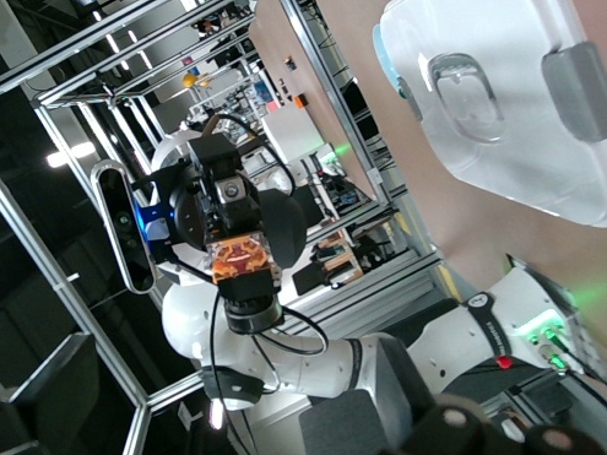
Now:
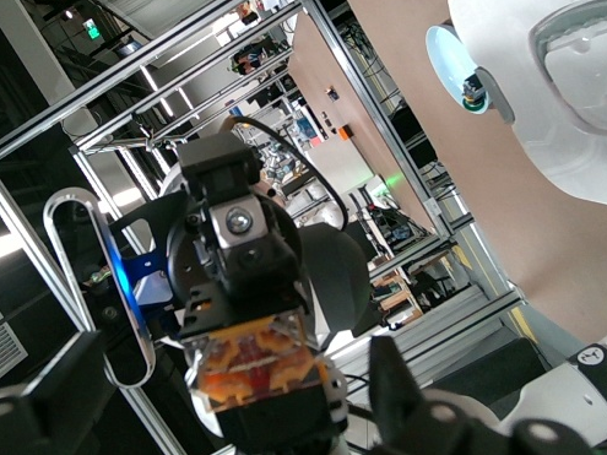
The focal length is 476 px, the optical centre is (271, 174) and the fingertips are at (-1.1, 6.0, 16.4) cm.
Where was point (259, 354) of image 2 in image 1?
[241, 253]
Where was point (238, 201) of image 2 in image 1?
[231, 179]
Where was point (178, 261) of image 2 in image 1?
[181, 211]
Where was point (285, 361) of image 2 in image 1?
[253, 256]
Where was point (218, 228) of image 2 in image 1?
[220, 193]
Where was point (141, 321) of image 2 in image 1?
[152, 251]
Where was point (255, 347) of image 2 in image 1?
[240, 250]
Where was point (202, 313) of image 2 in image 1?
[215, 233]
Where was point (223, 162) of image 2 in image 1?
[222, 157]
